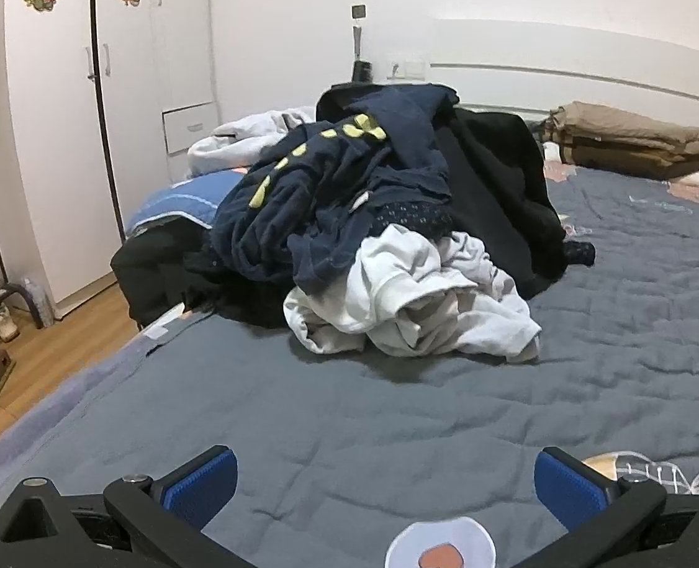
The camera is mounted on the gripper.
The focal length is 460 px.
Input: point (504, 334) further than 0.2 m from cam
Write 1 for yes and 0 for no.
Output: 1
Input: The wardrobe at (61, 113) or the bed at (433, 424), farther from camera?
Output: wardrobe
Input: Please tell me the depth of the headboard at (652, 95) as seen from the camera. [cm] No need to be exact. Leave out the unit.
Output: 135
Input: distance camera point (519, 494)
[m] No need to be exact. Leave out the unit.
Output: 0.30
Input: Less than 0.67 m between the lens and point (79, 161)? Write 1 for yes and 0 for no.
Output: 0
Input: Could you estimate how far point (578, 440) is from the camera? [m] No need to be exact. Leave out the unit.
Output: 0.34
